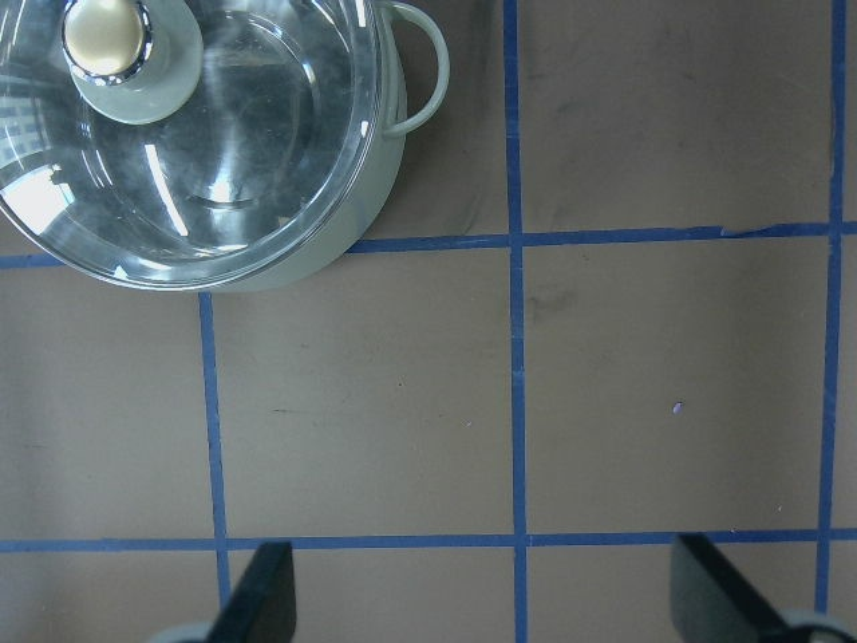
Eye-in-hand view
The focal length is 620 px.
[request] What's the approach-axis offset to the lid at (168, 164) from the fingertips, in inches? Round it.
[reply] 9 in
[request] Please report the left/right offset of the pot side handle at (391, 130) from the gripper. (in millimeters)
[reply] left by 35 mm
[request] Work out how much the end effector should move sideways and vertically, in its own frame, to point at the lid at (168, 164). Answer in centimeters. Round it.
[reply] left by 17 cm, up by 13 cm
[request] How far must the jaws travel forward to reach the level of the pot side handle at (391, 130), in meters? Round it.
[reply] 0.20 m
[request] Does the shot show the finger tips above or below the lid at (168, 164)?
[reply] below
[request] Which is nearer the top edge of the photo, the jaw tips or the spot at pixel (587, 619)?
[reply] the jaw tips
